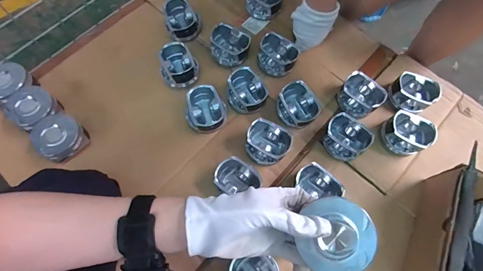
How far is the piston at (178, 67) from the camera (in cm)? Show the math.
Opposite edges: (178, 41), (178, 88)
True size ≈ 9.0 cm
Apparent size = 88 − 41 = 47 px
Focal length ≈ 300 px
Distance = focal length × true size / apparent size = 300 × 9.0 / 47 = 57.4 cm
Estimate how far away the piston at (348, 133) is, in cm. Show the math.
Opposite edges: (328, 122), (365, 150)
True size ≈ 8.1 cm
Apparent size = √((365 − 328)² + (150 − 122)²) = 46 px
Distance = focal length × true size / apparent size = 300 × 8.1 / 46 = 52.8 cm
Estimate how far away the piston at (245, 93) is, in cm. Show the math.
Opposite edges: (247, 66), (247, 114)
True size ≈ 8.8 cm
Apparent size = 114 − 66 = 48 px
Distance = focal length × true size / apparent size = 300 × 8.8 / 48 = 55.0 cm
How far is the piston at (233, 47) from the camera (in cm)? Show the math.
Opposite edges: (225, 23), (225, 67)
True size ≈ 8.8 cm
Apparent size = 67 − 23 = 44 px
Distance = focal length × true size / apparent size = 300 × 8.8 / 44 = 60.0 cm
